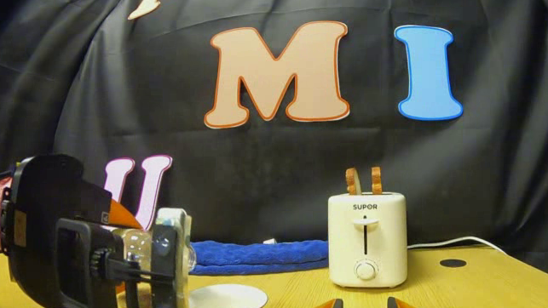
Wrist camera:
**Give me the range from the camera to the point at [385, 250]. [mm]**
~356 millimetres

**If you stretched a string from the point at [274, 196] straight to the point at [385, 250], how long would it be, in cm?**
~39.7 centimetres

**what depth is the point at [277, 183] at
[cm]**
~70.7 centimetres

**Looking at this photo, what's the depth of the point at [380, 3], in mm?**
~648 millimetres

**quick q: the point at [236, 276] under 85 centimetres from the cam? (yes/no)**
yes

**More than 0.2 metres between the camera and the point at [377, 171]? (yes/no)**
yes

